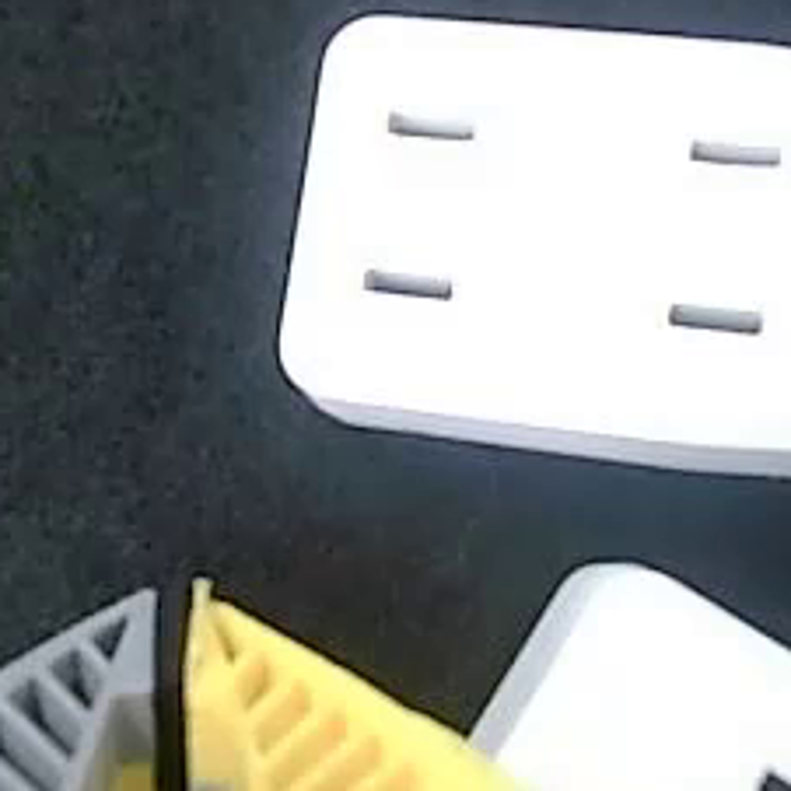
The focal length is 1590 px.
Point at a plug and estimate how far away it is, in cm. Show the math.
Pixel: (607, 246)
Opposite edges: (665, 463), (718, 42)
Size in pixels = sqrt((718 - 665)**2 + (463 - 42)**2) = 424 px
True size ~ 3.1 cm
Distance from the camera = focal length * true size / size in pixels = 1590 * 3.1 / 424 = 11.6 cm
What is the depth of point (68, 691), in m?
0.117
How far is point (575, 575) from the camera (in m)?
0.131
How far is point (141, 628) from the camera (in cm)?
12.2
